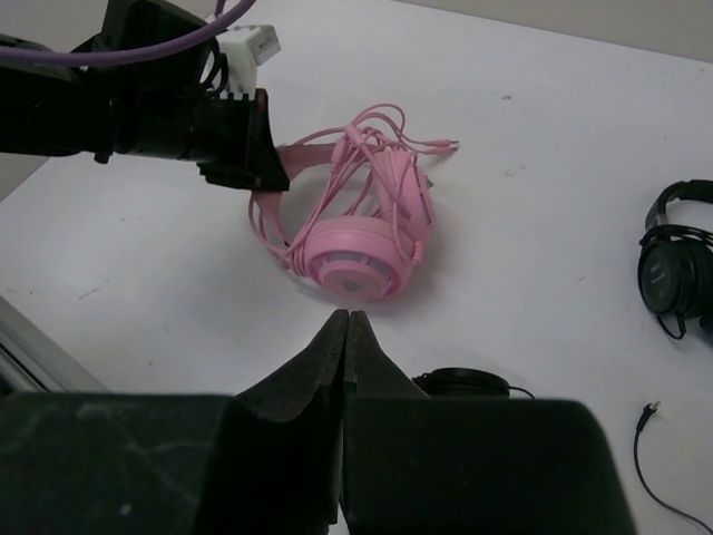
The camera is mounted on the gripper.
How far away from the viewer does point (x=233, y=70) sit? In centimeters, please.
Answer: 39.5 cm
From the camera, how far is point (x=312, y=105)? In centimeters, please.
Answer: 62.0 cm
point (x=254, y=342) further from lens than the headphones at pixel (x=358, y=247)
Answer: yes
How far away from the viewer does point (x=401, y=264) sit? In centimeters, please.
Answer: 39.0 cm
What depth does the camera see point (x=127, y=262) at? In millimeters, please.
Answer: 537 mm
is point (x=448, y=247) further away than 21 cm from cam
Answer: yes
